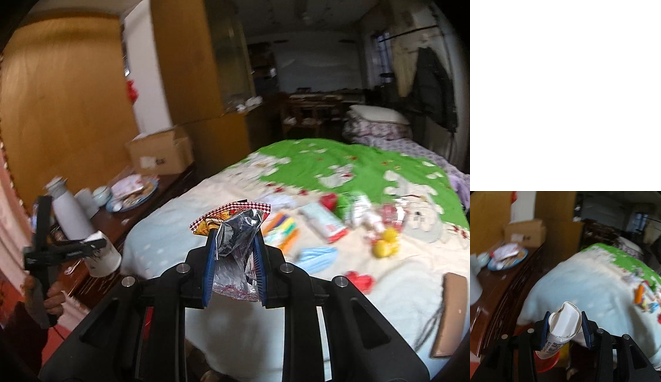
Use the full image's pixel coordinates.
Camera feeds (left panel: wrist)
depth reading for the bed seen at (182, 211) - 0.48 m
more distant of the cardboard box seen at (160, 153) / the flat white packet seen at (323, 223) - the cardboard box
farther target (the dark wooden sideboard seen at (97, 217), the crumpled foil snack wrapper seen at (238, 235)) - the dark wooden sideboard
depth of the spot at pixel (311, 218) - 0.34 m
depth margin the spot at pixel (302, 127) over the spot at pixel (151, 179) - 0.86 m
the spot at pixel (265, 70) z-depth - 3.38 m
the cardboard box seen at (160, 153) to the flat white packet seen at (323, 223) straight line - 0.98 m
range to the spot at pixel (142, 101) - 1.12 m
